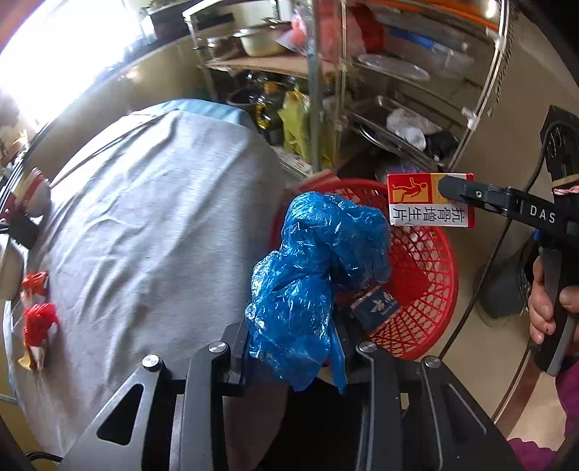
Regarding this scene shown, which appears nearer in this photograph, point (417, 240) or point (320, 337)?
point (320, 337)

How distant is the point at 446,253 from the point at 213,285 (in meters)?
0.271

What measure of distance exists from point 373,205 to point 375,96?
49.0cm

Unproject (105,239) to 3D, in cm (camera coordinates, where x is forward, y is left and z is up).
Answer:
(22.3, 24.6, 1.3)

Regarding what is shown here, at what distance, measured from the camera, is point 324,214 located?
0.376 feet

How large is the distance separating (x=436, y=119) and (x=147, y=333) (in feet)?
3.098

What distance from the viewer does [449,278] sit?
219 mm

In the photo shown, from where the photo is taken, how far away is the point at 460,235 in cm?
79.6

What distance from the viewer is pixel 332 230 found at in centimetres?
10.9

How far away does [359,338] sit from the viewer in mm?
86

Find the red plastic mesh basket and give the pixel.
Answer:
(430, 290)

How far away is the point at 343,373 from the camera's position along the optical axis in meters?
0.070

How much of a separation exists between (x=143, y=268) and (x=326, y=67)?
559 millimetres

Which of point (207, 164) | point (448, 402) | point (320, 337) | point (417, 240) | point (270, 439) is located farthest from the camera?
point (417, 240)

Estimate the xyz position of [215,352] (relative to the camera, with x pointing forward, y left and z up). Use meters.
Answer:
(0.072, 0.027, -0.038)

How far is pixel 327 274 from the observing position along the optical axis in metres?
0.111

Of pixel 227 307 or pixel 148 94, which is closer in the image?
pixel 227 307

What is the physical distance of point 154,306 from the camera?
0.575 feet
